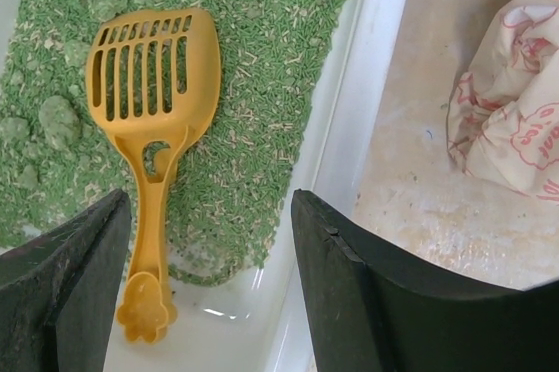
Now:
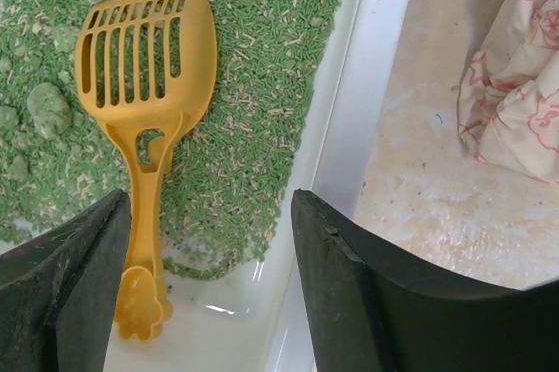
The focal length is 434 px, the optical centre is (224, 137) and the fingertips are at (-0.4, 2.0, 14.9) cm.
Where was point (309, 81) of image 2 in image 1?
[307, 98]
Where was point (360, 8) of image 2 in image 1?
[356, 30]
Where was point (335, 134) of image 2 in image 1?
[332, 147]
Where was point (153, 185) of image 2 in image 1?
[159, 195]
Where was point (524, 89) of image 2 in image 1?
[506, 109]
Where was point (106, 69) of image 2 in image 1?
[115, 84]
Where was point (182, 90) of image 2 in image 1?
[188, 105]
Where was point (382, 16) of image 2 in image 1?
[376, 38]
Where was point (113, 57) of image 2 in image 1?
[122, 72]
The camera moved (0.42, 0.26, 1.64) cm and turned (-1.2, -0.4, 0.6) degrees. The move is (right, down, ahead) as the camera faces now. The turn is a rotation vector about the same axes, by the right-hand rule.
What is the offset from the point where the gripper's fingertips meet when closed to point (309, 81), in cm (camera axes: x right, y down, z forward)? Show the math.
Match in image 1: (307, 98)
Lens distortion: small
With the camera's turn undone = (307, 98) rotated by (1.2, 0.4, -0.6) degrees = (310, 88)
Parallax in y = 88 - 81 = 7 px, too small to triangulate
Estimated depth: about 28.8 cm
Right of the camera = (x - centre x) * depth / focal length = (309 - 224) * 28.8 / 434 = 5.6 cm
Down from the camera = (y - centre y) * depth / focal length = (81 - 137) * 28.8 / 434 = -3.7 cm
From the fingertips = (right, down, depth) - fingertips = (5.6, -3.7, 28.8) - (-0.4, 2.0, 14.9) = (6.0, -5.7, 13.9) cm
Between the fingers? no
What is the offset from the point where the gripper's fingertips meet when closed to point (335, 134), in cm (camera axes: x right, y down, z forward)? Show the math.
Match in image 1: (332, 147)
Lens distortion: small
With the camera's turn undone = (332, 147) rotated by (1.2, 0.4, -0.6) degrees = (335, 137)
Parallax in y = 137 - 134 = 3 px, too small to triangulate
Estimated depth: about 15.2 cm
Right of the camera = (x - centre x) * depth / focal length = (335 - 224) * 15.2 / 434 = 3.9 cm
Down from the camera = (y - centre y) * depth / focal length = (134 - 137) * 15.2 / 434 = -0.1 cm
From the fingertips = (right, down, depth) - fingertips = (3.9, -0.1, 15.2) - (-0.4, 2.0, 14.9) = (4.3, -2.1, 0.3) cm
Between the fingers? no
